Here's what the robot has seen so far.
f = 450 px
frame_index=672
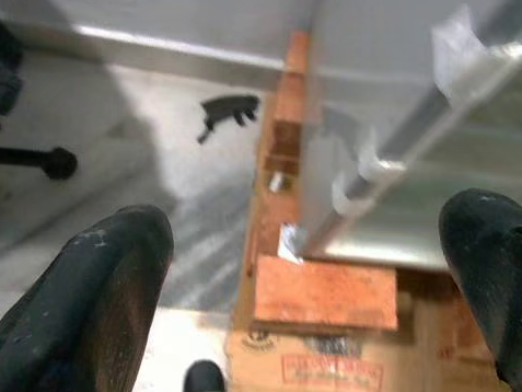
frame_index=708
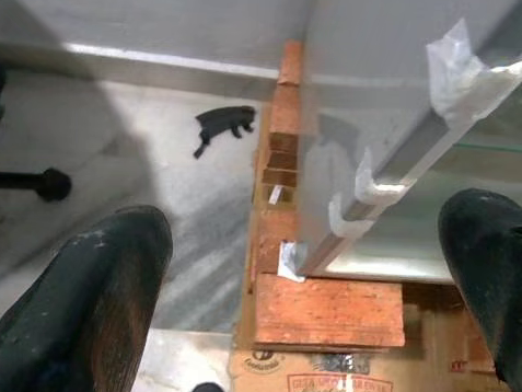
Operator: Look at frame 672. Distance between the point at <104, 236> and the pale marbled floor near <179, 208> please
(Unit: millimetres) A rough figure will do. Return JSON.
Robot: {"estimate_mm": 768}
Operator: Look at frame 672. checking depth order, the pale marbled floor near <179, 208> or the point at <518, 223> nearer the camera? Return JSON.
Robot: {"estimate": "point at <518, 223>"}
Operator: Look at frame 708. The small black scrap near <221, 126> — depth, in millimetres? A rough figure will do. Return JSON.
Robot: {"estimate_mm": 885}
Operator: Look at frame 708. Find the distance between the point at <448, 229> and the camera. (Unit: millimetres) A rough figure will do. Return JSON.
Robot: {"estimate_mm": 98}
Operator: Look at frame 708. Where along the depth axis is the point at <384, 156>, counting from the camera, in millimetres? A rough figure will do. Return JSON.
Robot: {"estimate_mm": 276}
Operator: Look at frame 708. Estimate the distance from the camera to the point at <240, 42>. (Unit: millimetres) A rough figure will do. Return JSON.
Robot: {"estimate_mm": 788}
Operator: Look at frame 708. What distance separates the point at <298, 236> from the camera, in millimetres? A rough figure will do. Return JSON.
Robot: {"estimate_mm": 611}
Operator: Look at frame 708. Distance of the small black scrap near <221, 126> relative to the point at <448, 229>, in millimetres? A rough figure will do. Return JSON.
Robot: {"estimate_mm": 808}
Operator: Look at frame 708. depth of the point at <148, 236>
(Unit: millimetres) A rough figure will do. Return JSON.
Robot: {"estimate_mm": 89}
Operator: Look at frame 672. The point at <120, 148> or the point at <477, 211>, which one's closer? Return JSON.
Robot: {"estimate": "point at <477, 211>"}
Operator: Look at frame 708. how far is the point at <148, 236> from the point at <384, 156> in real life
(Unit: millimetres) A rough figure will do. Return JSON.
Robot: {"estimate_mm": 215}
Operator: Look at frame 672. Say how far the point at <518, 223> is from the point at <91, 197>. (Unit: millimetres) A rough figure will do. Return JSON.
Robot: {"estimate_mm": 835}
